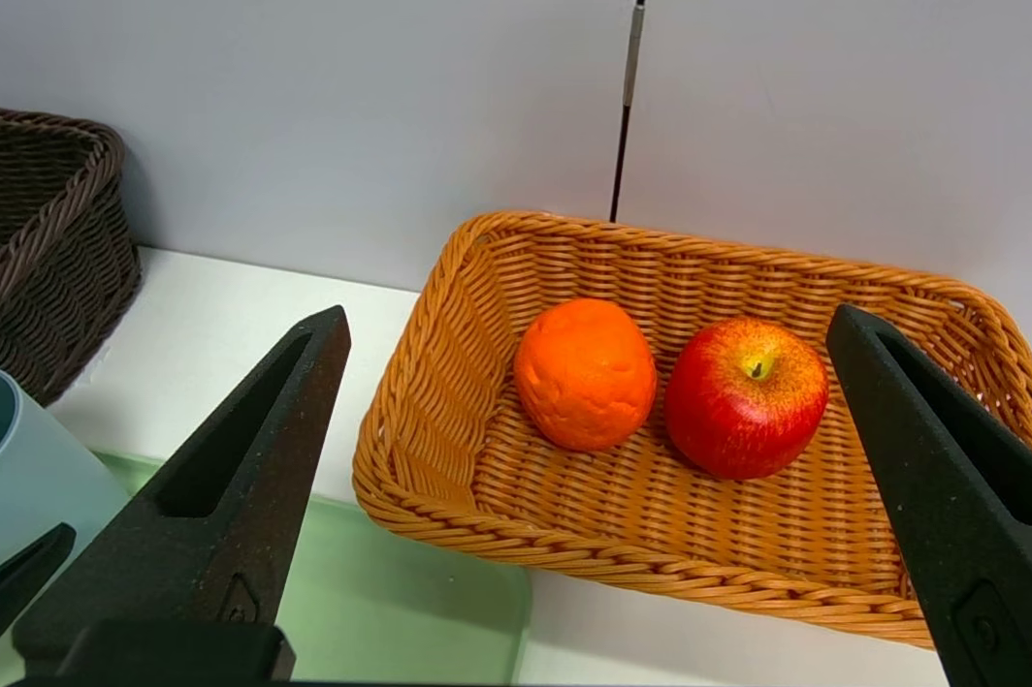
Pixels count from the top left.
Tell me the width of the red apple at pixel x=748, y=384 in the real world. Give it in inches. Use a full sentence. To fit around the red apple at pixel x=748, y=384, the fingers should spread 2.8 inches.
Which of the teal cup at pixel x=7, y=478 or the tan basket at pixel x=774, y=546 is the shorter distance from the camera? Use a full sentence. Of the teal cup at pixel x=7, y=478 and the tan basket at pixel x=774, y=546, the lower depth value goes to the teal cup.
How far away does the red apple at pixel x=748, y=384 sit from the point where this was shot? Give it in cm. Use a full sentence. In this image, the depth of the red apple at pixel x=748, y=384 is roughly 29.4 centimetres.
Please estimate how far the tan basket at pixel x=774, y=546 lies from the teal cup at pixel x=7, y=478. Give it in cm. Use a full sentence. The tan basket at pixel x=774, y=546 and the teal cup at pixel x=7, y=478 sit about 34.3 centimetres from each other.
